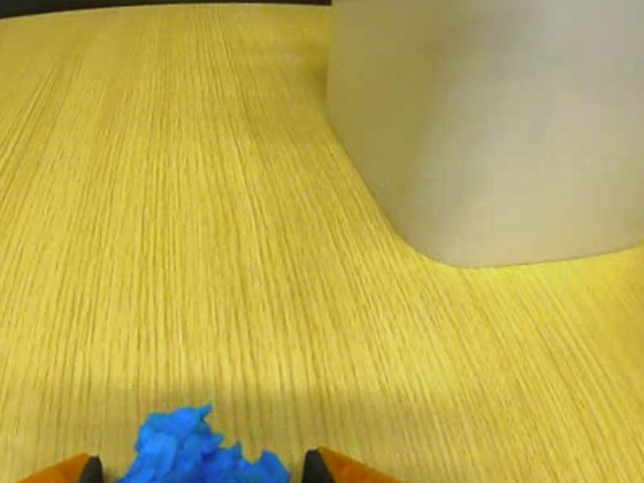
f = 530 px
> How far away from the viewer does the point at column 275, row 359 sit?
Approximately 18.6 cm.
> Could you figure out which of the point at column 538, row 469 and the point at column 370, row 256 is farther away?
The point at column 370, row 256.
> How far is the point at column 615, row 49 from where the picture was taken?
Approximately 16.0 cm.
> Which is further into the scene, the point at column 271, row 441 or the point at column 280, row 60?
The point at column 280, row 60.
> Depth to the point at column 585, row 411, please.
Approximately 18.6 cm.
